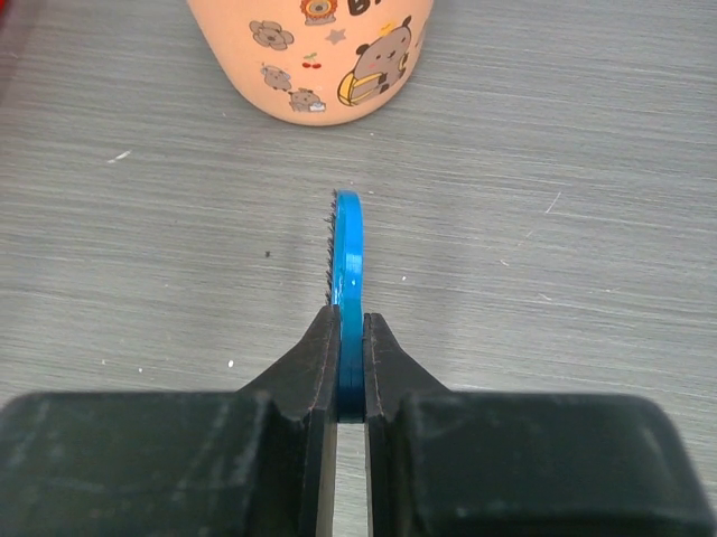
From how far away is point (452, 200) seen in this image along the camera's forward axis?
422 mm

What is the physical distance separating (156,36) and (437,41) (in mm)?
305

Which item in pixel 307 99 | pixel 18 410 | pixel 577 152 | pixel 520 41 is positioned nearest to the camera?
pixel 18 410

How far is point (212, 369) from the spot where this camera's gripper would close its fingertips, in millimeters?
274

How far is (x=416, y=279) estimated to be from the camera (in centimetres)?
40.2

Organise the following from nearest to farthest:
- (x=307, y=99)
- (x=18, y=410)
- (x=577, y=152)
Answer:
1. (x=18, y=410)
2. (x=307, y=99)
3. (x=577, y=152)

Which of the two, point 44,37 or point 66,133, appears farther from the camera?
point 44,37

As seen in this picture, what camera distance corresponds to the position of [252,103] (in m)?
0.424

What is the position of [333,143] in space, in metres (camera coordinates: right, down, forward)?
(-0.027, -0.124, 0.438)

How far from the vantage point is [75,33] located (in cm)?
47.3

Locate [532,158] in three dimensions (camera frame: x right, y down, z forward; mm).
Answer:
(171, -109, 433)

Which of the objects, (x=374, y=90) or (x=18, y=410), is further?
(x=374, y=90)

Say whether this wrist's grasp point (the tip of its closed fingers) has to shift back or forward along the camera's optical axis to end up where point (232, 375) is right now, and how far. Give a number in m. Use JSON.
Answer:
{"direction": "forward", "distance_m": 0.232}

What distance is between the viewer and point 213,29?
1.093 feet

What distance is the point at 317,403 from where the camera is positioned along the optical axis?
0.261 ft

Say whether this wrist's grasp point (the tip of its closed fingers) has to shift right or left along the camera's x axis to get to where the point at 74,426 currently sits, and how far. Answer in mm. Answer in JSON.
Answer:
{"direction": "left", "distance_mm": 19}

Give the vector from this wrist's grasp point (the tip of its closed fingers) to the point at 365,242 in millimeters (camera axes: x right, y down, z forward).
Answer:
(8, -43, 271)

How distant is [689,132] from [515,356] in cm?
29.7

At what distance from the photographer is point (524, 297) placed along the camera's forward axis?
1.305ft

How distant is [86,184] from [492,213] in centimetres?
39.6

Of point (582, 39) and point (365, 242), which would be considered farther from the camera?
point (582, 39)

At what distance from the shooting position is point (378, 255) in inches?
16.07

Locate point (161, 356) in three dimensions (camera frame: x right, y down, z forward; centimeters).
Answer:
(-17.5, 7.8, 38.5)

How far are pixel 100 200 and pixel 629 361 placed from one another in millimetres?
513

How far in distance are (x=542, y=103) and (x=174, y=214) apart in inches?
15.20

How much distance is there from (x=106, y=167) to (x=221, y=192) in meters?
0.120

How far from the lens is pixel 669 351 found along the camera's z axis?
385 mm
